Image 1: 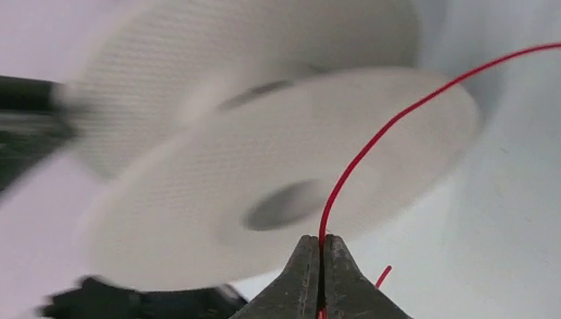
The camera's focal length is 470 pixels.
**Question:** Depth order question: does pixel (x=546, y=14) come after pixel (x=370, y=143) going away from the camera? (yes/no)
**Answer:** yes

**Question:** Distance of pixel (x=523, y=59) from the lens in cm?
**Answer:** 24.4 centimeters

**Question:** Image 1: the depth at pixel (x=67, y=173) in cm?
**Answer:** 72.5 centimeters

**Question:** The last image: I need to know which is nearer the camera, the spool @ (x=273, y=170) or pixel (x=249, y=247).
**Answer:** the spool @ (x=273, y=170)

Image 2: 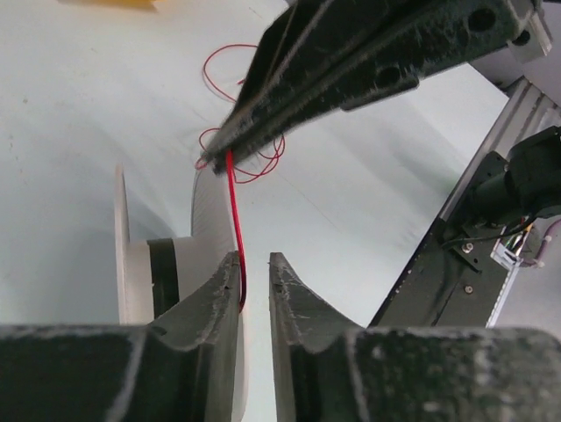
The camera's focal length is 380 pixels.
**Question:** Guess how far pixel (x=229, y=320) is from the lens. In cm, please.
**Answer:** 8.8 centimeters

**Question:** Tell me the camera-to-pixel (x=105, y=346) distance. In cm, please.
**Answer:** 3.2 centimeters

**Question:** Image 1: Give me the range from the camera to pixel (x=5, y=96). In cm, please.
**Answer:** 21.4 centimeters

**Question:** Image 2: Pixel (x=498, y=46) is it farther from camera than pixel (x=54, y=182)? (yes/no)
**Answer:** no

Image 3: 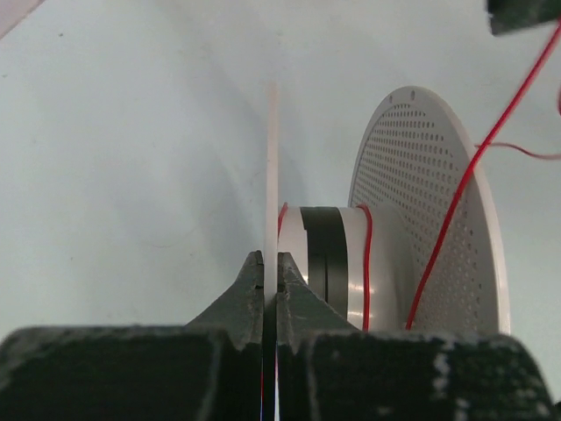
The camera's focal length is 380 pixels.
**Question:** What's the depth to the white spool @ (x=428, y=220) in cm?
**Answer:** 14.7 centimeters

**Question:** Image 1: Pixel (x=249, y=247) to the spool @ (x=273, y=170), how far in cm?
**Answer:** 7.4 centimeters

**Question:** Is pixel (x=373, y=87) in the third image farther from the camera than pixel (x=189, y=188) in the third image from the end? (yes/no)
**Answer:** yes

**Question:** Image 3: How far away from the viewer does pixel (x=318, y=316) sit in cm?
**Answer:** 8.3 centimeters

